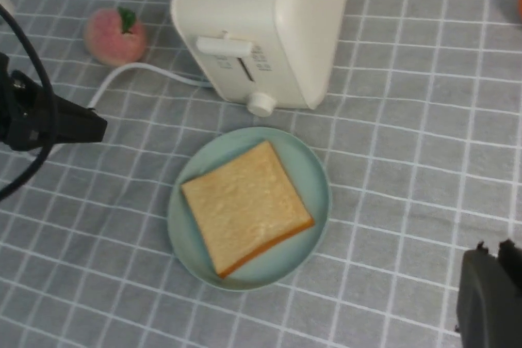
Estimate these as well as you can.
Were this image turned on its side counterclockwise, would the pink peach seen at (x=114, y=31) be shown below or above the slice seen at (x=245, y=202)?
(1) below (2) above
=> 1
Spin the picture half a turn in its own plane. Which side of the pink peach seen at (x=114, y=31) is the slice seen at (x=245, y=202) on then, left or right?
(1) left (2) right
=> 1
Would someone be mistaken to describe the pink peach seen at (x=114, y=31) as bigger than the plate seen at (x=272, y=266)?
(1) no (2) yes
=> 2
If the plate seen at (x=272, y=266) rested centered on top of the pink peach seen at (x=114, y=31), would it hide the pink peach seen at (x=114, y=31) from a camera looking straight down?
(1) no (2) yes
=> 2
